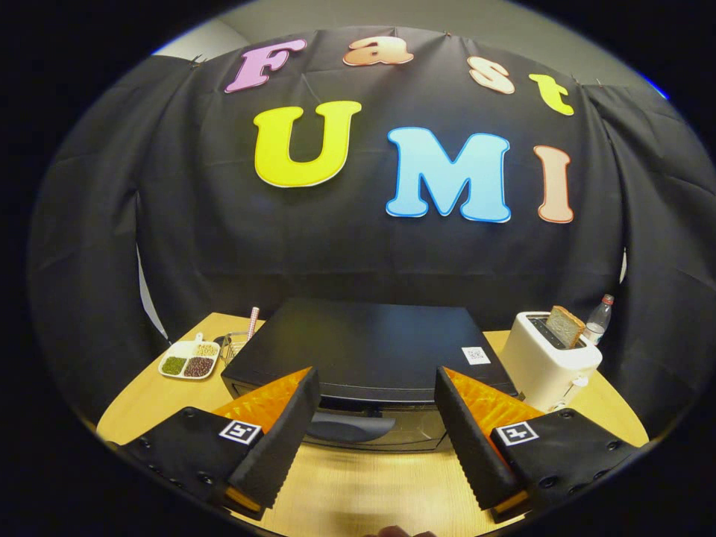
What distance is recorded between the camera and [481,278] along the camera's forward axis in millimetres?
613

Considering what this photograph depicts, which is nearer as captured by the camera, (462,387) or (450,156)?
(462,387)

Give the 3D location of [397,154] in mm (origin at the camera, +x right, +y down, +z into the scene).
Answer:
(92, -337, 548)

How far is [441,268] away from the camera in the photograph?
615 millimetres

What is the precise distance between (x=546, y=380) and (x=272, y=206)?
751 millimetres

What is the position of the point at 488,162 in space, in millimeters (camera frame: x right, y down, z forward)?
(346, -340, 525)

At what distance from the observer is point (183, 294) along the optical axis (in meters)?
0.672

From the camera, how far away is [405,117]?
51.7 cm

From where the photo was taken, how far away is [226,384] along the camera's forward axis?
0.206 meters

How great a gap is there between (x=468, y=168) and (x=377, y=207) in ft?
0.907

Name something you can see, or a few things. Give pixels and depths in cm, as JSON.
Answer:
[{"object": "toaster oven", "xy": [364, 351], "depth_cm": 27.0}]

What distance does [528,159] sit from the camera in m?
0.505

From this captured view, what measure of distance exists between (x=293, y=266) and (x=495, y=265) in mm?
564

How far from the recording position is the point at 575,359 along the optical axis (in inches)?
9.06

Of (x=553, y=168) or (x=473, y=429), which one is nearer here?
(x=473, y=429)

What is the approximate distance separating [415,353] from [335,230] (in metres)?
0.433

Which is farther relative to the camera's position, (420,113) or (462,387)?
(420,113)

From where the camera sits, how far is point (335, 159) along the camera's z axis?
560 mm
